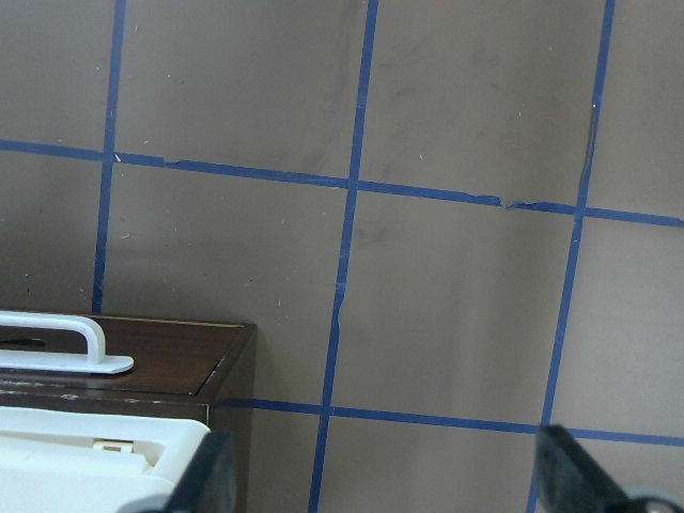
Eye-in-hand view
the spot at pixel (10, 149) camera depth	0.483 meters
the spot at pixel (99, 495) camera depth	0.240 meters
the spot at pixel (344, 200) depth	0.501 meters
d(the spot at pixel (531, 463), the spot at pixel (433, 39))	0.457 meters
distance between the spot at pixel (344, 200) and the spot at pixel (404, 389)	0.208 meters
